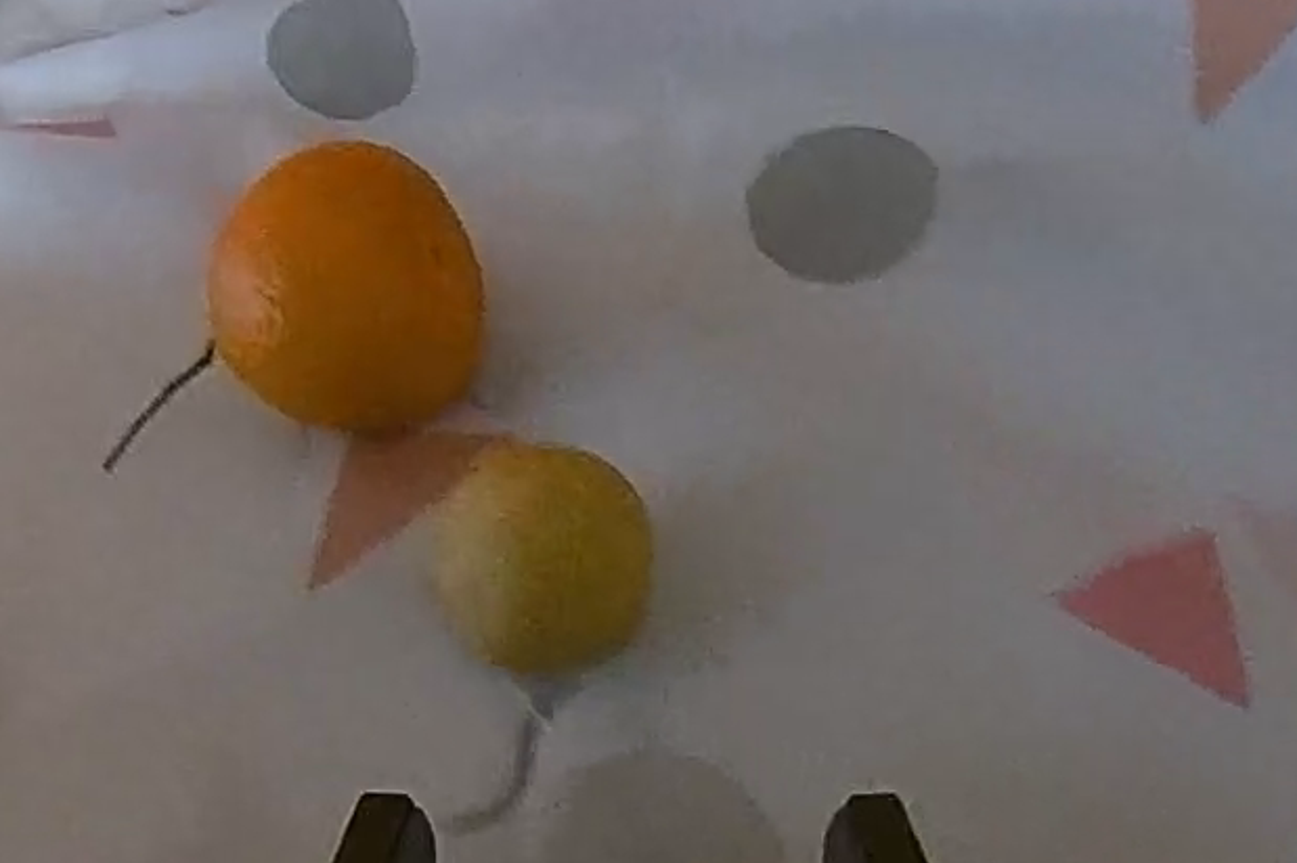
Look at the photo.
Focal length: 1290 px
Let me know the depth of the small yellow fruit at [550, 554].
14.4 cm.
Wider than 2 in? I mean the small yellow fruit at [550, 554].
No.
